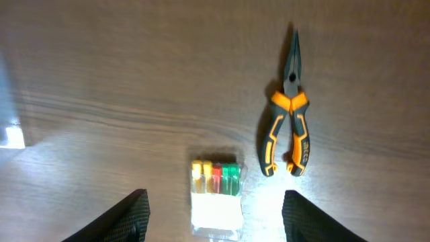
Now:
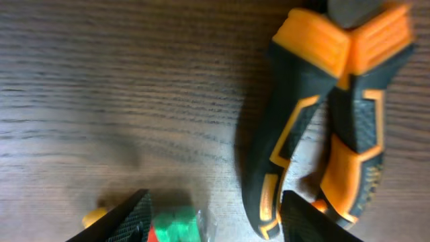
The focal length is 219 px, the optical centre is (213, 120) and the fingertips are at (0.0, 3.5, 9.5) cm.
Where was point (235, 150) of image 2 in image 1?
[255, 138]
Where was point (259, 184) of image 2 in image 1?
[265, 146]
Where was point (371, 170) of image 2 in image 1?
[305, 143]
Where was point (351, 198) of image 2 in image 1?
[299, 157]
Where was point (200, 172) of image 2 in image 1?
[241, 146]
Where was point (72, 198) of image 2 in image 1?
[187, 154]
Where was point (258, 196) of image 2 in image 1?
[264, 152]
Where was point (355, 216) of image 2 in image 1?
[302, 165]
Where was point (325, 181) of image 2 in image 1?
[293, 153]
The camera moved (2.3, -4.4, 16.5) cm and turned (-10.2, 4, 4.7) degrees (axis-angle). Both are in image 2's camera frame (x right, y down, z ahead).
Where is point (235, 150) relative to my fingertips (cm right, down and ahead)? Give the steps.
Match in image 1: (255, 138)
Lens distortion: small
Without the rotation = (255, 138) rotated by (10.2, -4, -4.7) degrees = (239, 96)
Shift in y = 96 - 150 = -54 px
Pixels from centre = 96 - 120 = -24 px
Depth = (focal length * move down - pixels from centre * move ahead) / shift = (219 * (-4.4) - (-24) * 16.5) / (-54) = (-963.6 - (-396)) / (-54) = -567.6 / (-54) = 10.5 cm
Right of the camera = (x - centre x) * depth / focal length = (235 - 213) * 10.5 / 219 = 1.1 cm
Down from the camera = (y - centre y) * depth / focal length = (150 - 120) * 10.5 / 219 = 1.4 cm
Offset = (right, down, depth) - fingertips = (1.1, 1.4, 10.5) - (0.0, 3.5, 9.5) = (1.1, -2.1, 1.0) cm
Between the fingers? no
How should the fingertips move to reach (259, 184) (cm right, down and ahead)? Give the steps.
Match in image 1: (265, 146)
Lens distortion: small
Without the rotation = (265, 146) rotated by (10.2, -4, -4.7) degrees = (249, 103)
Shift in y = 103 - 184 = -81 px
Pixels from centre = 103 - 120 = -17 px
Depth = (focal length * move down - pixels from centre * move ahead) / shift = (219 * (-4.4) - (-17) * 16.5) / (-81) = (-963.6 - (-280.5)) / (-81) = -683.1 / (-81) = 8.4 cm
Right of the camera = (x - centre x) * depth / focal length = (259 - 213) * 8.4 / 219 = 1.8 cm
Down from the camera = (y - centre y) * depth / focal length = (184 - 120) * 8.4 / 219 = 2.5 cm
Offset = (right, down, depth) - fingertips = (1.8, 2.5, 8.4) - (0.0, 3.5, 9.5) = (1.8, -1.0, -1.1) cm
Between the fingers? maybe
